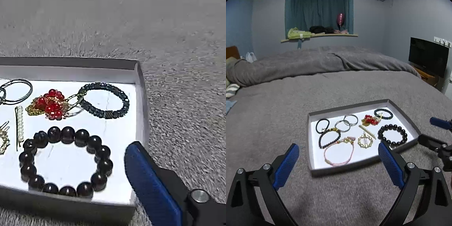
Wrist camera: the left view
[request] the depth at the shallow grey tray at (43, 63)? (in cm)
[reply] Approximately 31.2 cm
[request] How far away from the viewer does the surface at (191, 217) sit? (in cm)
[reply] Approximately 7.8 cm
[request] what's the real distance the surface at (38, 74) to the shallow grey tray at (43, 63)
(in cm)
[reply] Approximately 2.0 cm
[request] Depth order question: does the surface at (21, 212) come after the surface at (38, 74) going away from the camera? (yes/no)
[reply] No
